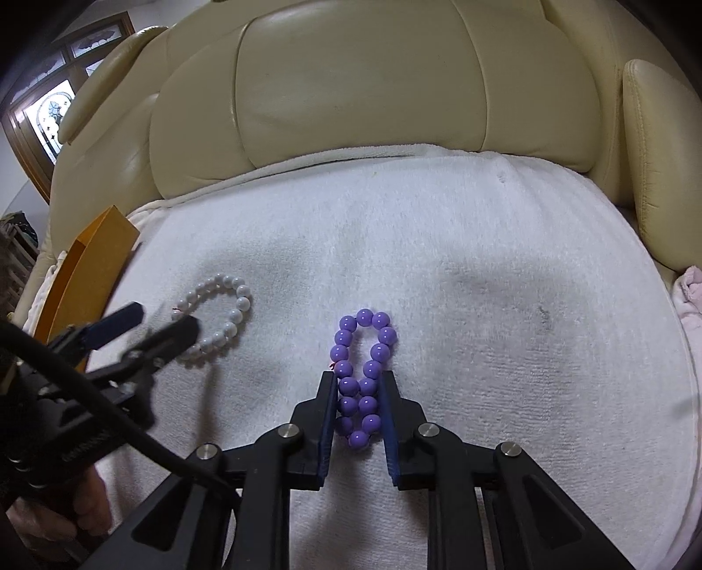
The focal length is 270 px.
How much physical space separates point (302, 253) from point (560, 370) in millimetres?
173

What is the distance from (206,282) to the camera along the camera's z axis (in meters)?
0.18

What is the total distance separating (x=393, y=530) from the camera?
8.7 centimetres

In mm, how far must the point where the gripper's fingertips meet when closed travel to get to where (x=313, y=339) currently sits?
35

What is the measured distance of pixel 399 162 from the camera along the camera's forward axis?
0.744ft

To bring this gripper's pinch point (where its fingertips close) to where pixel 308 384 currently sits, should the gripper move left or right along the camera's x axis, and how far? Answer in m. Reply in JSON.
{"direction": "left", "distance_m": 0.025}

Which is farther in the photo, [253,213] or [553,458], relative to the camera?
[253,213]

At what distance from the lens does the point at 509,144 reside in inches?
8.63

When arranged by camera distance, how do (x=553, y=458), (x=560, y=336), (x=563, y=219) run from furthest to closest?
1. (x=563, y=219)
2. (x=560, y=336)
3. (x=553, y=458)

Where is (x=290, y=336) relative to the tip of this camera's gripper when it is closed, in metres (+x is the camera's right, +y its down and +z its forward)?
(-0.038, -0.021, 0.020)

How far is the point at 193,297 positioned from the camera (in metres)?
0.17

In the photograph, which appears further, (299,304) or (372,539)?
(299,304)

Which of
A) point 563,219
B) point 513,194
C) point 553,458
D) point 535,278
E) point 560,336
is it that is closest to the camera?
point 553,458

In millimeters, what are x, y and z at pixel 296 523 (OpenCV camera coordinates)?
(-28, 101, 95)

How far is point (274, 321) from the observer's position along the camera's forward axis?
0.512 ft

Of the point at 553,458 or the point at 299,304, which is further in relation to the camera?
the point at 299,304

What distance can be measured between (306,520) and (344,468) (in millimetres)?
33

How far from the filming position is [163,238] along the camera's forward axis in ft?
0.83

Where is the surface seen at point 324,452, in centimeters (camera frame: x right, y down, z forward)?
(-0.9, 4.4, 7.4)

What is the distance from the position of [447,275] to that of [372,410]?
3.37 inches

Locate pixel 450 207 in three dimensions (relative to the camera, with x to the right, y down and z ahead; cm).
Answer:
(6.9, -7.4, 17.9)

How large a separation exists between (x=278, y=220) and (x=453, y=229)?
5.38 inches

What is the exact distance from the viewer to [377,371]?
123 millimetres

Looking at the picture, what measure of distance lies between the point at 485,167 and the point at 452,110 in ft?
0.25

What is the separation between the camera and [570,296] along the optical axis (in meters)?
0.12

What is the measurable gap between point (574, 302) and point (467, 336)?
2.95 inches

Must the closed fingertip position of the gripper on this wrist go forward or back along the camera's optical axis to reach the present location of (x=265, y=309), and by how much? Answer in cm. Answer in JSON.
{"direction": "forward", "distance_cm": 3.3}
